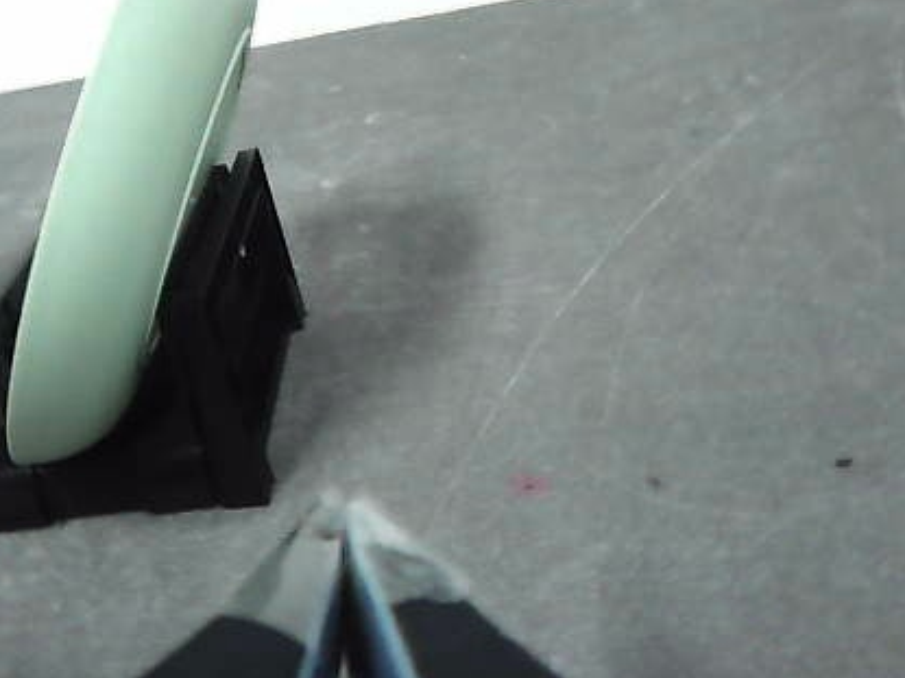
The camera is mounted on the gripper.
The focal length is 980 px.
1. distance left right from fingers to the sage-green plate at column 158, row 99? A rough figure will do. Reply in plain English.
My estimate is 0.05 m left.
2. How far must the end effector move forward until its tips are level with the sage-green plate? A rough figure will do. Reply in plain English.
0.13 m.
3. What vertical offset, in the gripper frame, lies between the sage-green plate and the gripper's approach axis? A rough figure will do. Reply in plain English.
Offset is 0.04 m up.
